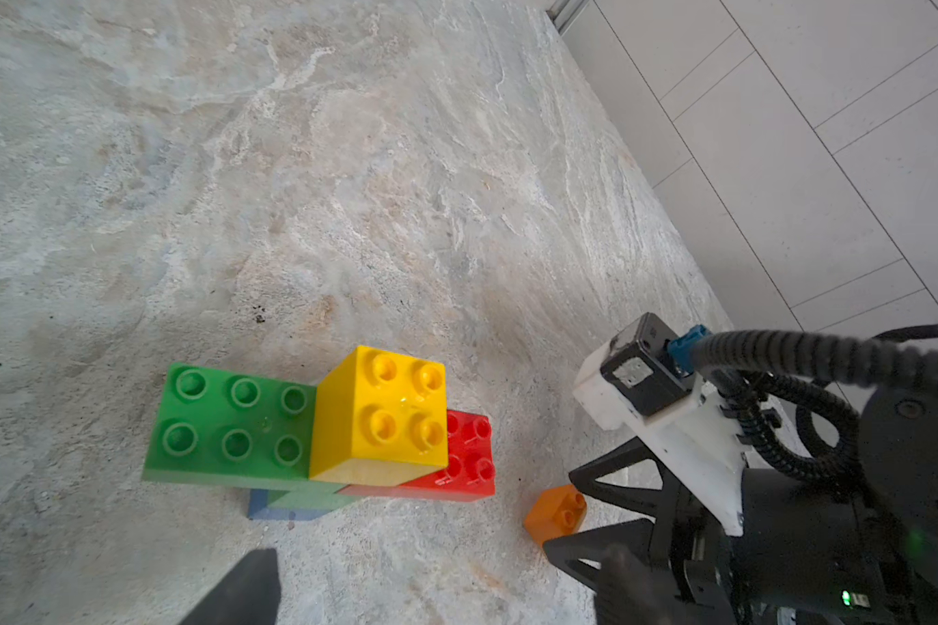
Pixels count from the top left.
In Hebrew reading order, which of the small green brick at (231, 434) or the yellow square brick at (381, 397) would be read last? the small green brick
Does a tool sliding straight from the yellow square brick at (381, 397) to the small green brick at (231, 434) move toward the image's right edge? no
